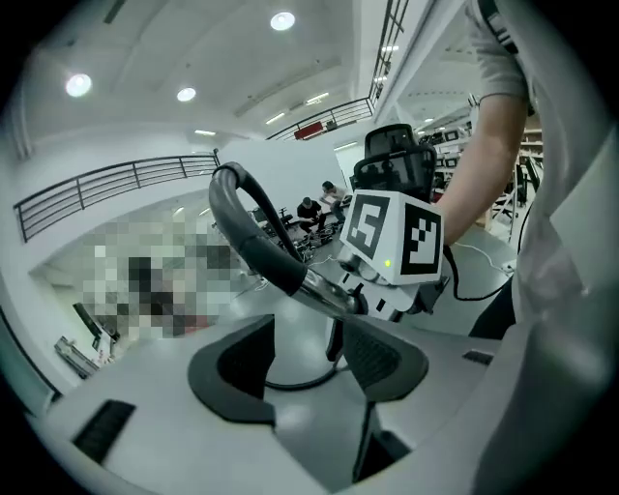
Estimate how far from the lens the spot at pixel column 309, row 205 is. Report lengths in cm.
288
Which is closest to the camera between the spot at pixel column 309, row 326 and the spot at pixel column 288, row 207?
spot at pixel column 309, row 326
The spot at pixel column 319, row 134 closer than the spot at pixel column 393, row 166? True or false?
False.
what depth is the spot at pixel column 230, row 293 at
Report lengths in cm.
217
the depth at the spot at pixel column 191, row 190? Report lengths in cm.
361
